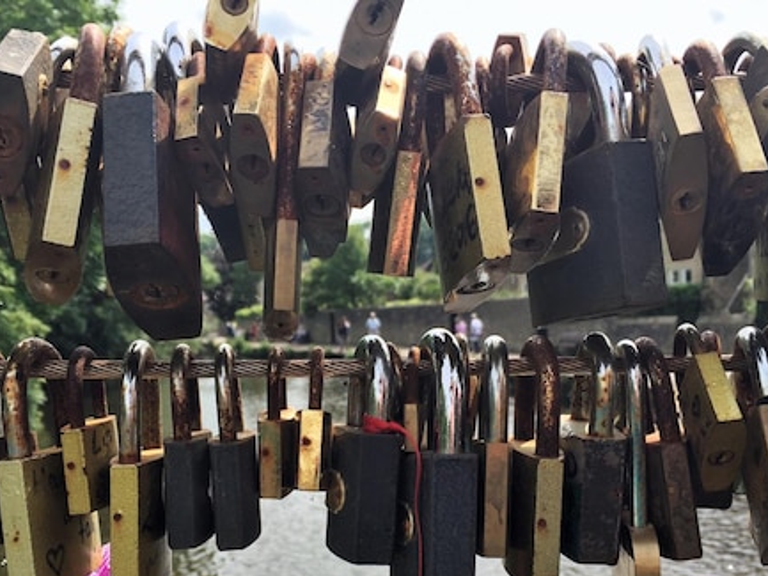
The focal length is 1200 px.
| object length the brass padlock @ (465, 185) (centimetres) | 7.0 |
| length of the padlock @ (148, 201) (centimetres) | 7.5 |
